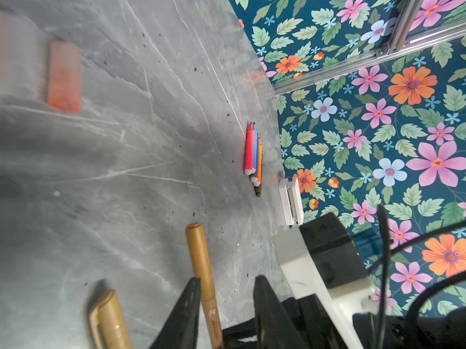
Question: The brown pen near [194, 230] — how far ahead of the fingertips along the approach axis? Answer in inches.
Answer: 1.6

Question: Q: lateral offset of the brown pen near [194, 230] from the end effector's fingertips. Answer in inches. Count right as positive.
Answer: -0.9

